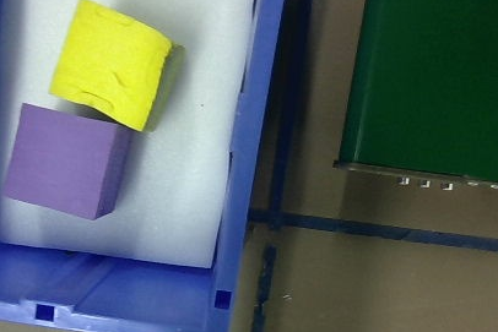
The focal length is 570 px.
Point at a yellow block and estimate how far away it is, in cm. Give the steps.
Pixel: (111, 64)
Edges: (62, 45), (160, 84)
Apparent span = sqrt((160 - 62)^2 + (84 - 45)^2) = 105 px
True span: about 6.1 cm
Distance from the camera = focal length * true span / apparent span = 570 * 6.1 / 105 = 33.1 cm
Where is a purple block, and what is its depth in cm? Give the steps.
Pixel: (65, 161)
Edges: (12, 148), (122, 177)
Apparent span = sqrt((122 - 12)^2 + (177 - 148)^2) = 114 px
True span: about 7.3 cm
Distance from the camera = focal length * true span / apparent span = 570 * 7.3 / 114 = 36.5 cm
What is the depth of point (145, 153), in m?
0.392
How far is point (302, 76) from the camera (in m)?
0.414
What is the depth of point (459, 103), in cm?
34.8
